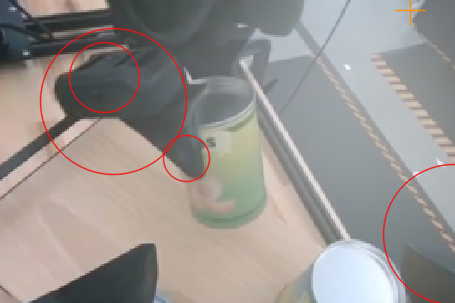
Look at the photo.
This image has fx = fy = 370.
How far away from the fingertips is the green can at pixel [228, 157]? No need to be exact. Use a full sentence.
From the end effector fingertips to the green can at pixel [228, 157] it is 0.16 metres.
